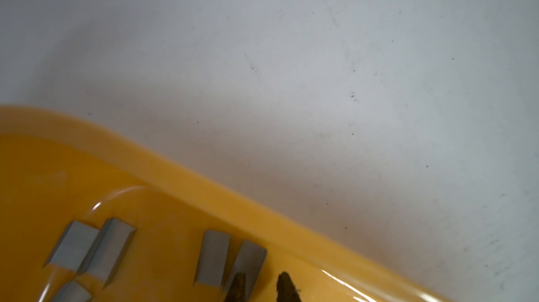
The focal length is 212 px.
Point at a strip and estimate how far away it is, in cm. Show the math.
Position in the image: (250, 259)
Edges: (232, 265), (257, 276)
Size in the image = √((257 − 232)² + (276 − 265)²) = 27 px
Physical size ≈ 1.3 cm
Distance from the camera = focal length × physical size / size in the image = 212 × 1.3 / 27 = 10.2 cm
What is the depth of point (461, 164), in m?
0.116
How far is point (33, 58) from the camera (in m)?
0.107
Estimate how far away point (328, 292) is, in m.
0.104
